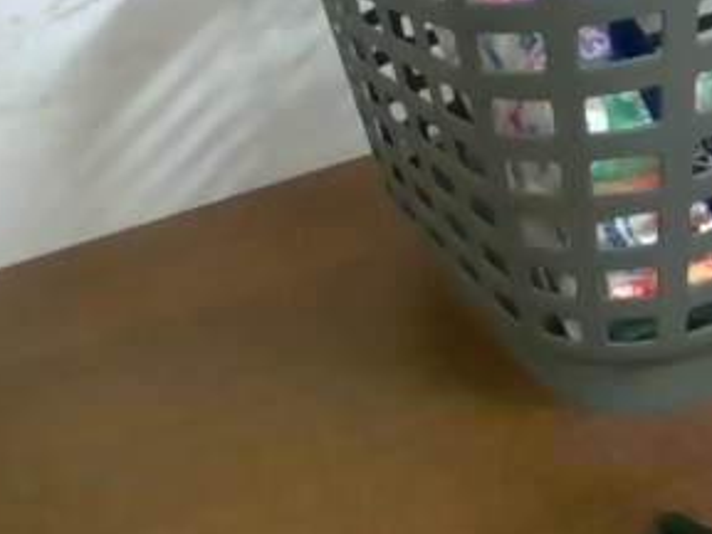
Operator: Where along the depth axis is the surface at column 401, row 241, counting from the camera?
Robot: Approximately 20.2 inches
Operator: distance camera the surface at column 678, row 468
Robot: Approximately 12.7 inches
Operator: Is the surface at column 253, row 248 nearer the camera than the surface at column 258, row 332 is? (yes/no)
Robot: No
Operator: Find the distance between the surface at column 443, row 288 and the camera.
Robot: Approximately 18.0 inches
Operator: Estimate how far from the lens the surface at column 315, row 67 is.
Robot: Approximately 23.4 inches
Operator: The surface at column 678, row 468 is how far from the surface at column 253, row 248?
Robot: Approximately 12.1 inches
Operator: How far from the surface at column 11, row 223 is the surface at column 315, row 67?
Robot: Approximately 10.2 inches
